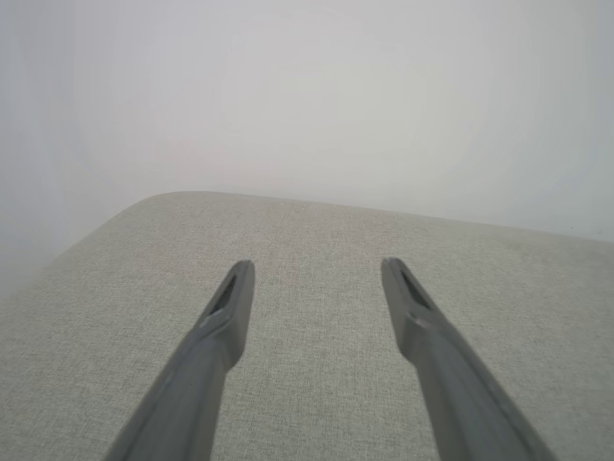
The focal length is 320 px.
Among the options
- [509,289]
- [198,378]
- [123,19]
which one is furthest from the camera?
[123,19]

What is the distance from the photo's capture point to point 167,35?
0.575 m

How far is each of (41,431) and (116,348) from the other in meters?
0.067

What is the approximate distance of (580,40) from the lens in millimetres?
511

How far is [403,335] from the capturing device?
85mm

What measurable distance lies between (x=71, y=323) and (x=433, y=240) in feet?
1.325

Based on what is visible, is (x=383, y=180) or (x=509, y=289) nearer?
(x=509, y=289)

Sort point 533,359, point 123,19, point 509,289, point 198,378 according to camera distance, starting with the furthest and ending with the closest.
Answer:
point 123,19
point 509,289
point 533,359
point 198,378

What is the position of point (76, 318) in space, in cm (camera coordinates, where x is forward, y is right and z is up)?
(29.1, -20.4, -7.7)

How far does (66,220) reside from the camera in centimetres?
82.2

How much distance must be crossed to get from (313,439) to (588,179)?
0.759 meters

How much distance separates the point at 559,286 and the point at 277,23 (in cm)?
56.9

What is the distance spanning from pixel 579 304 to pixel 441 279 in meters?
0.146

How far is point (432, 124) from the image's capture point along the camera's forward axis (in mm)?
612

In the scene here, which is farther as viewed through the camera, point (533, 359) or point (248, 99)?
point (248, 99)

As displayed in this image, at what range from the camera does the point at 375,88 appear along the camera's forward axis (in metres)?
0.586

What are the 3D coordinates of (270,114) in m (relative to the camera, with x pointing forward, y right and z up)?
(0.633, -0.074, 0.229)

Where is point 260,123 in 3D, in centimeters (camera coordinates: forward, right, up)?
(64.3, -9.4, 21.4)

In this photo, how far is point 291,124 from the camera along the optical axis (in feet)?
2.093

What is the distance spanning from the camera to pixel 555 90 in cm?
55.8

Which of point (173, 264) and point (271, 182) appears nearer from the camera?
point (173, 264)

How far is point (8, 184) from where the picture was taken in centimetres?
73.4

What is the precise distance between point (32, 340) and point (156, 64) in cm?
52.9
